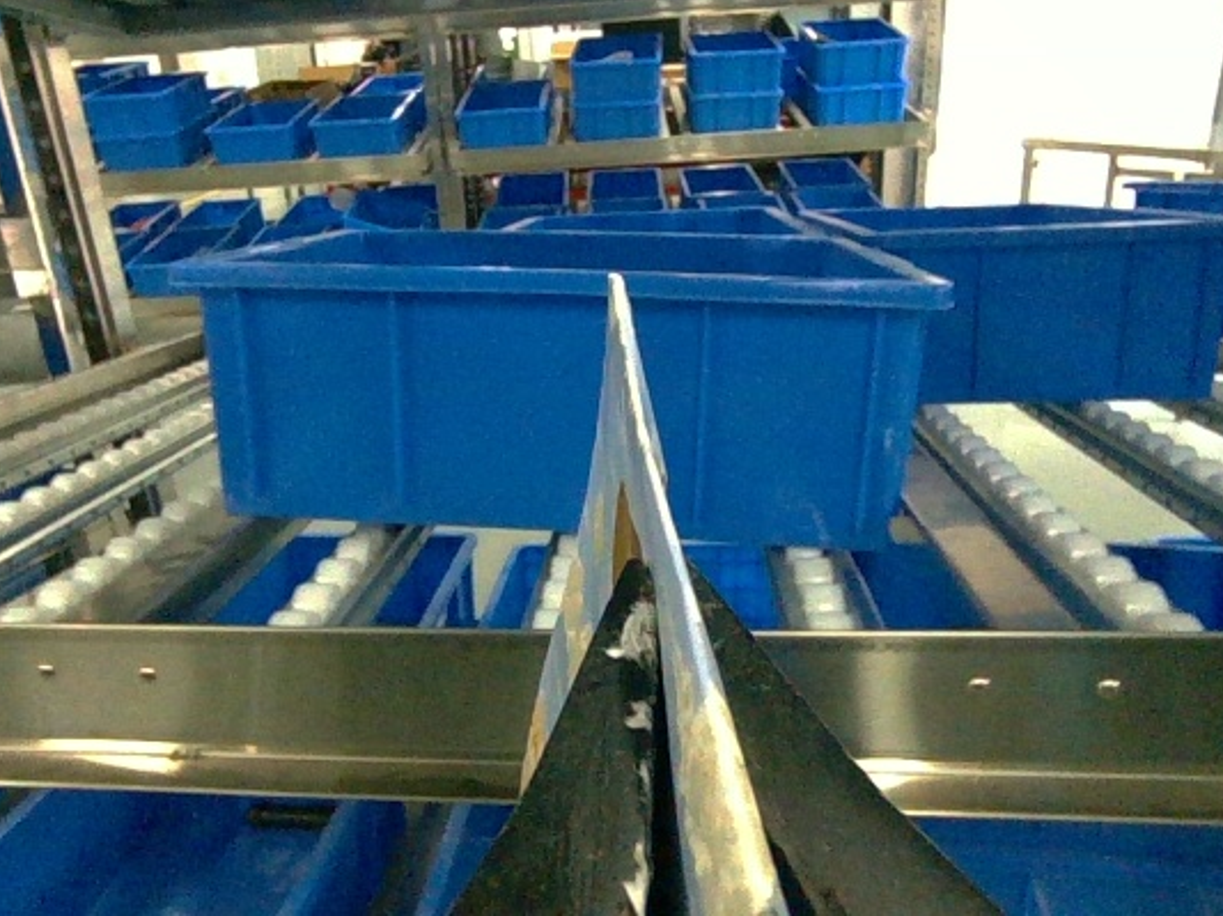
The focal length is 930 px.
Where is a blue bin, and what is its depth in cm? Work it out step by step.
Pixel: (776, 428)
Edge pixels: (214, 377), (914, 392)
Apparent size = sqrt((914 - 214)^2 + (392 - 377)^2) = 700 px
True size ≈ 44.7 cm
Depth = focal length * true size / apparent size = 930 * 44.7 / 700 = 59.4 cm
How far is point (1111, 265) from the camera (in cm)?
80.4
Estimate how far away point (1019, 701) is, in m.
0.439
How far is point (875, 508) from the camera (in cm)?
57.8
